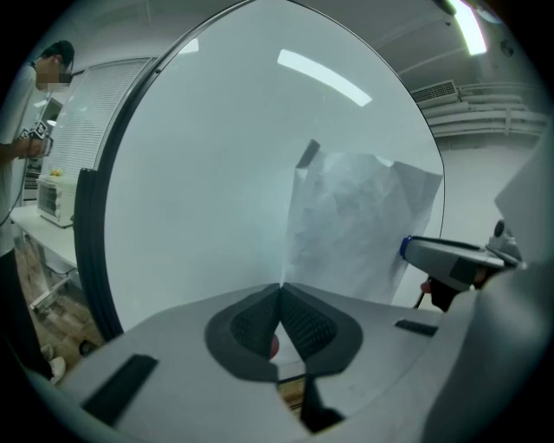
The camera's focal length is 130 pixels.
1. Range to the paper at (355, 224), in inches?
Estimated at 5.4in.
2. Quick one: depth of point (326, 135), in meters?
I'd estimate 0.122m.
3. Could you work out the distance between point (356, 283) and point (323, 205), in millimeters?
That's roughly 106mm.
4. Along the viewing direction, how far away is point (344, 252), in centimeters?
I'd estimate 13.5cm.
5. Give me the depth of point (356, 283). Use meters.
That's 0.138m.
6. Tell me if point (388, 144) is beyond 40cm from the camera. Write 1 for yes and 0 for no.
0
